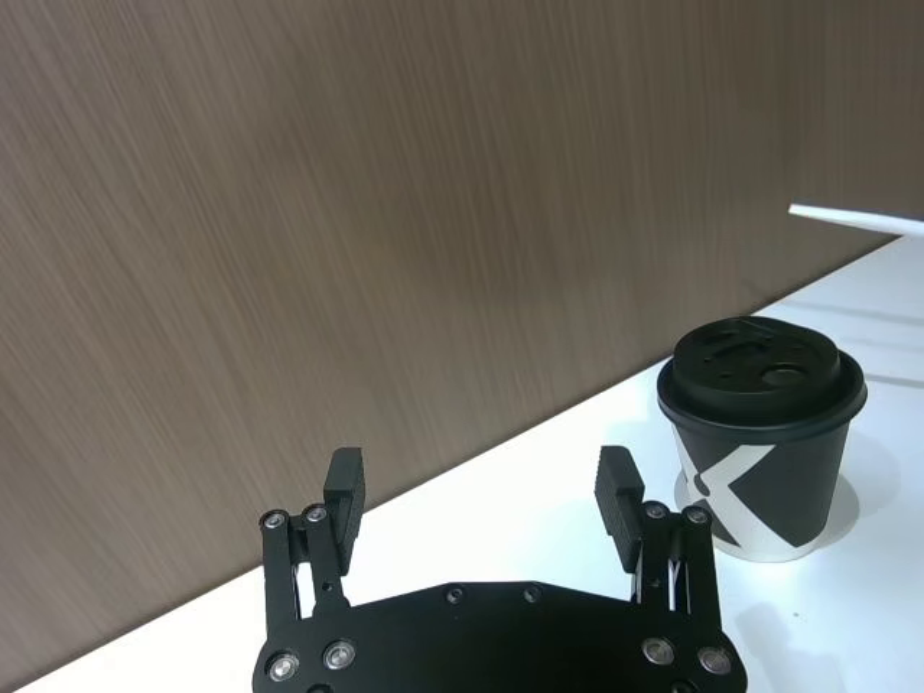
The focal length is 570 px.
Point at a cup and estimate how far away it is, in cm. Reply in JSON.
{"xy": [761, 396], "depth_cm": 24.4}
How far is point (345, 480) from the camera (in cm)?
16.5
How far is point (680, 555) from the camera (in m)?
0.148
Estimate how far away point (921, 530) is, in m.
0.285
